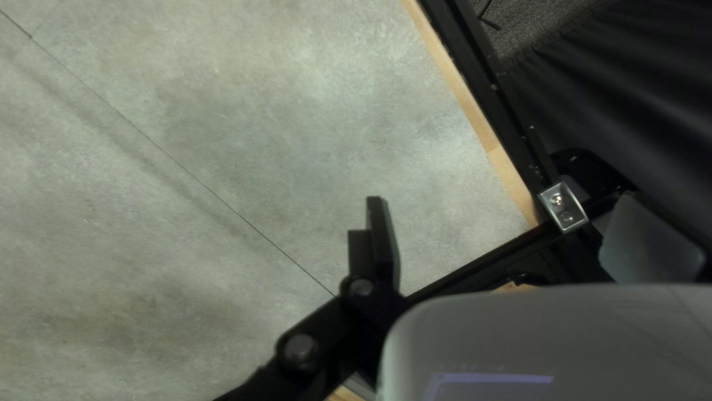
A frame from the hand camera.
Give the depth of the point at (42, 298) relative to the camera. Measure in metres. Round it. It's roughly 0.32 metres from the lens.
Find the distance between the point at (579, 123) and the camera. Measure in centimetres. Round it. 76 centimetres or so.
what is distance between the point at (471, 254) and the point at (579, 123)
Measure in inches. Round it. Just about 23 inches.
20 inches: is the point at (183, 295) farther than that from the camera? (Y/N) N
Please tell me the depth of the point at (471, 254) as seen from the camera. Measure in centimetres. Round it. That's 31 centimetres.
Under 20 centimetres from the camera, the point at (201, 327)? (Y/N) N
